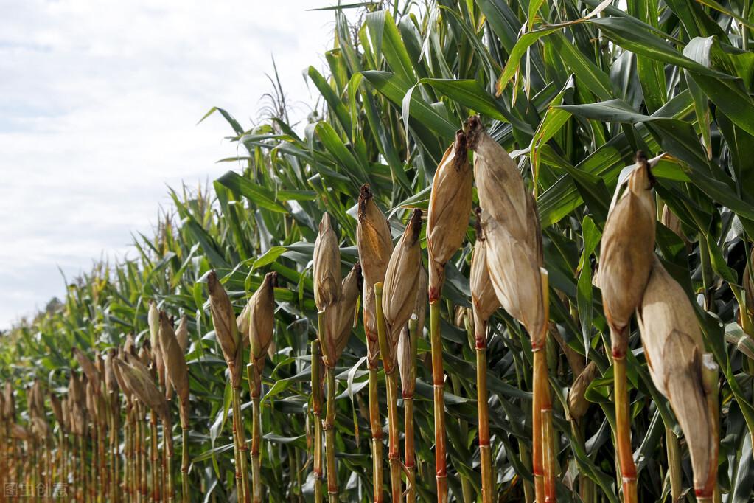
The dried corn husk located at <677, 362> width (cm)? ~6.4 centimeters
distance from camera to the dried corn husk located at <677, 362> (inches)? ~47.7 inches
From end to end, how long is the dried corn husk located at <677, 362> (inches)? ~10.6 inches
